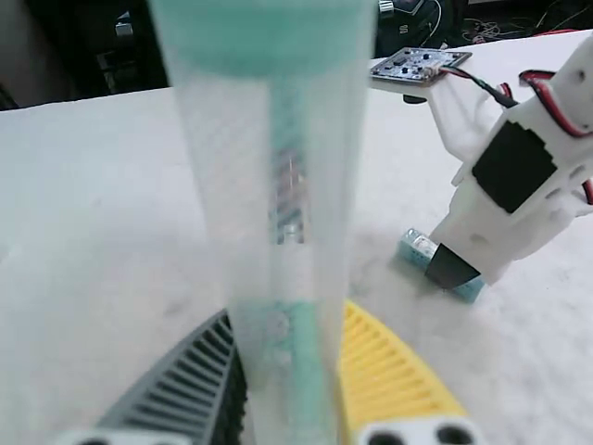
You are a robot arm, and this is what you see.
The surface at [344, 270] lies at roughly 28.8cm from the camera.
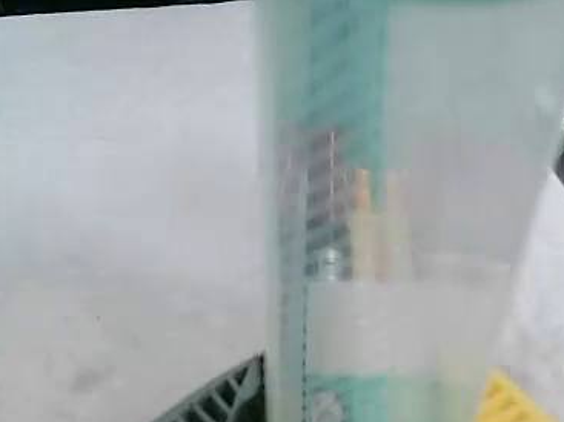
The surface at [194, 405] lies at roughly 11.6cm from the camera.
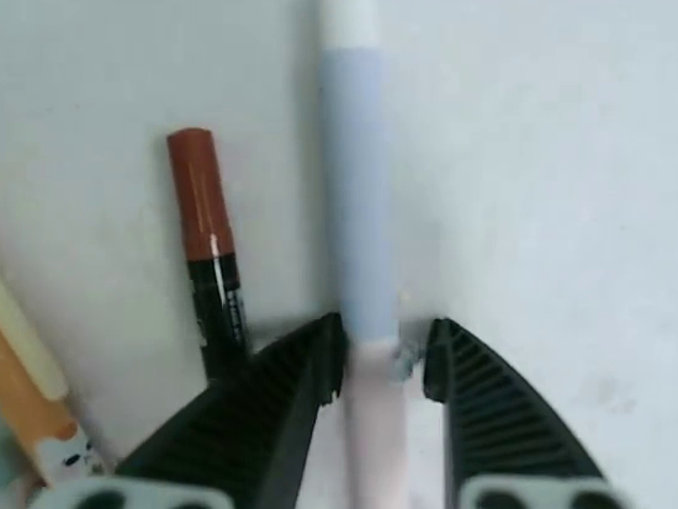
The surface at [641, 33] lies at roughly 12.8cm from the camera.
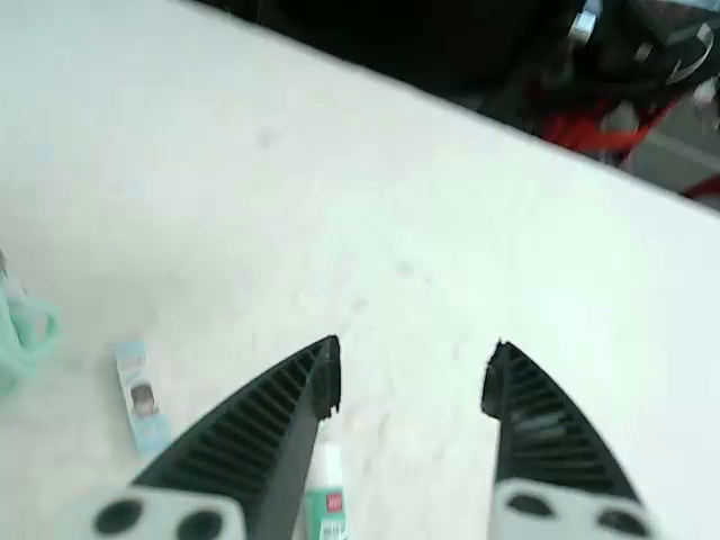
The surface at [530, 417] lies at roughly 10.1cm from the camera.
